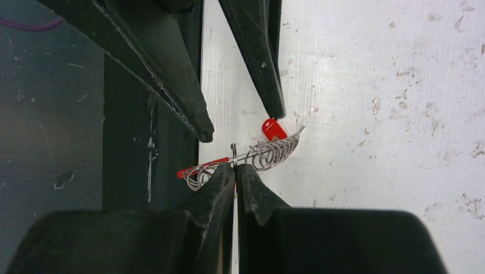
Going 8 centimetres along the direction the fingers point: short of the red tag at column 271, row 128 still? yes
Which way should I jog the tool to line it up with the red tag at column 271, row 128, left or right? right
